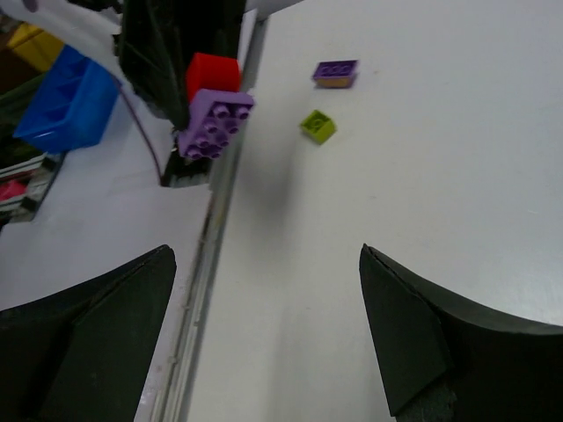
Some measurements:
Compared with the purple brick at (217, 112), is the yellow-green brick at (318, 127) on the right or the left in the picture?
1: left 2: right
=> 2
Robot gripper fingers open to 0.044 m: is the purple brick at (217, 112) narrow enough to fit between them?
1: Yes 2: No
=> 1
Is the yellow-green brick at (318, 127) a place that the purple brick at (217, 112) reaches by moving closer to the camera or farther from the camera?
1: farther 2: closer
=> 1
